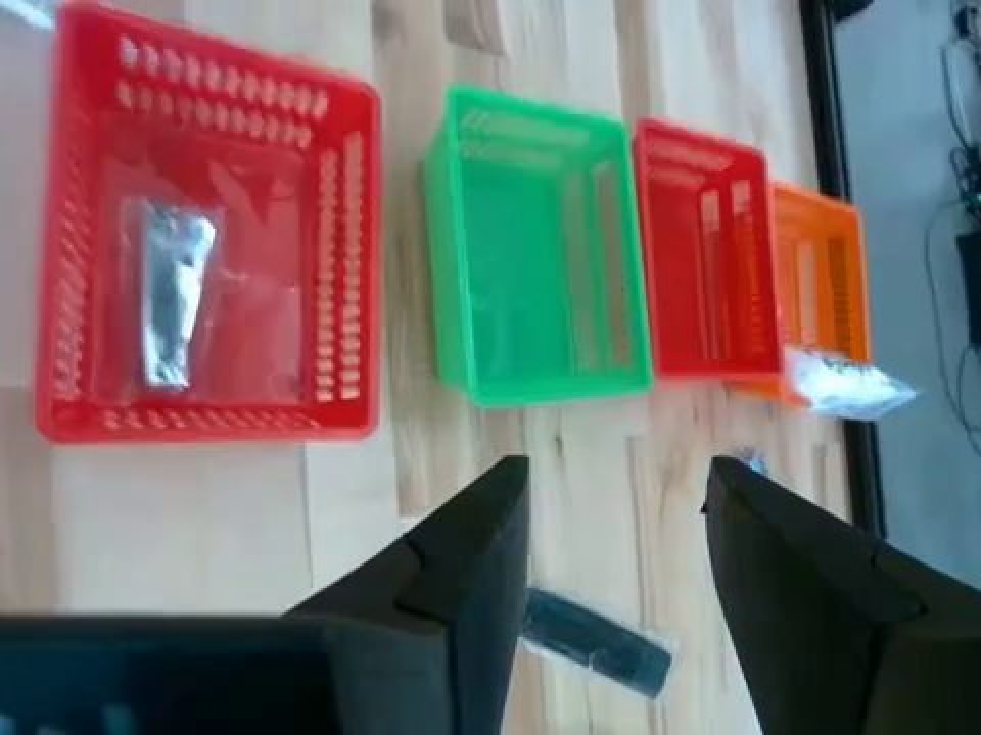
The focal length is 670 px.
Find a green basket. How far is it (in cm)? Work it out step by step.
Position in the image: (536, 246)
Edge pixels: (431, 251), (639, 234)
Apparent span = sqrt((639 - 431)**2 + (251 - 234)**2) = 209 px
Real span ~ 11.5 cm
Distance = focal length * real span / apparent span = 670 * 11.5 / 209 = 36.9 cm
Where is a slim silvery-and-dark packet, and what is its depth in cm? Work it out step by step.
Position in the image: (176, 227)
Edge pixels: (178, 209), (178, 390)
Apparent span = 390 - 209 = 181 px
Real span ~ 7.7 cm
Distance = focal length * real span / apparent span = 670 * 7.7 / 181 = 28.5 cm
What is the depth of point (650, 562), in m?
0.425
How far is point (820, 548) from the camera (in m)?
0.072
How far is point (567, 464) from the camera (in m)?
0.393
